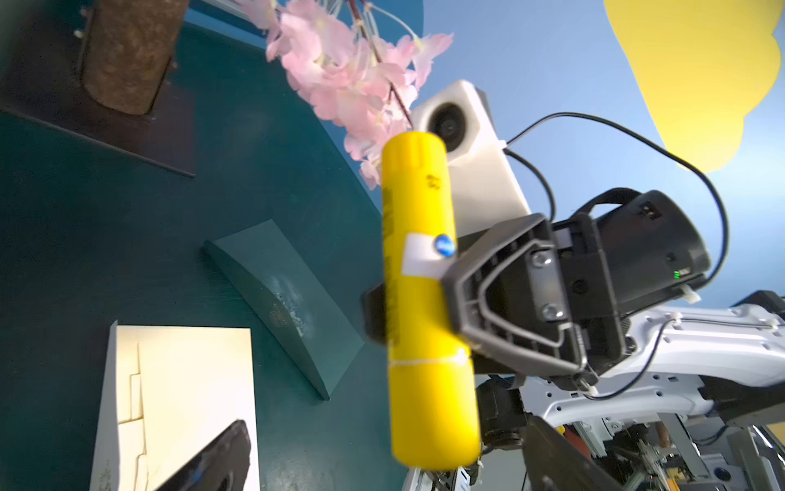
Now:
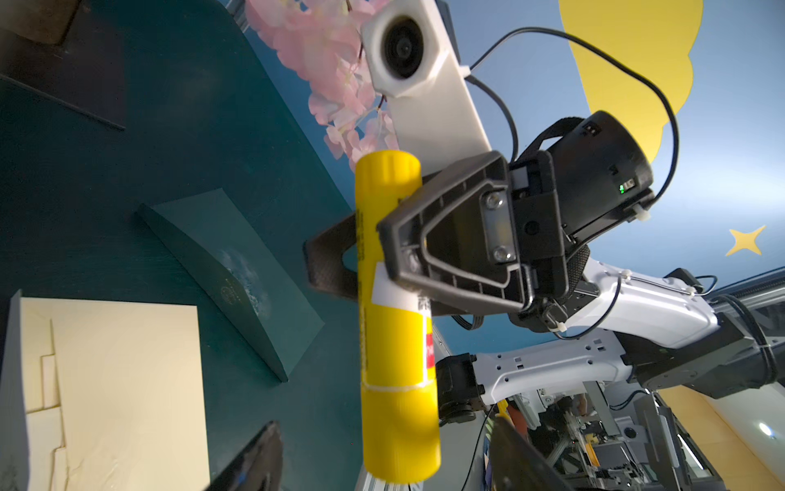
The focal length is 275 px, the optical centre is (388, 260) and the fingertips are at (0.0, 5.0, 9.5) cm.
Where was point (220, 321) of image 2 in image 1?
[269, 342]
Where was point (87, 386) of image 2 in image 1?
[164, 401]
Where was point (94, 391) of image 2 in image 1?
[169, 406]
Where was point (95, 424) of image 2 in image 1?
[168, 435]
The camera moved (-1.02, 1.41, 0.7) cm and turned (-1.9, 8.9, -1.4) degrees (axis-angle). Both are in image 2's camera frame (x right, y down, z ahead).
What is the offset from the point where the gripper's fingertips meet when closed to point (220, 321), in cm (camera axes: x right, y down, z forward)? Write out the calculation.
Same point in image 1: (269, 342)
Lens distortion: small, but non-square pixels can throw off triangulation
Depth ≈ 28.1 cm
Right of the camera ≈ -17.2 cm
Down from the camera ≈ 5.8 cm
From the fingertips = (right, down, depth) − fingertips = (-17.2, 5.8, 28.1) − (0.0, 5.0, 9.5) = (-17.2, 0.8, 18.6) cm
Would the fingertips close on that exact spot? no
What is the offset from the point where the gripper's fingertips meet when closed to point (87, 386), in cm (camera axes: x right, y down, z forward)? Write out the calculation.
Same point in image 1: (164, 401)
Lens distortion: small, but non-square pixels can throw off triangulation
Depth ≈ 18.7 cm
Right of the camera ≈ -20.6 cm
Down from the camera ≈ 8.0 cm
From the fingertips = (right, down, depth) − fingertips = (-20.6, 8.0, 18.7) − (0.0, 5.0, 9.5) = (-20.6, 3.0, 9.2) cm
Would the fingertips close on that exact spot? no
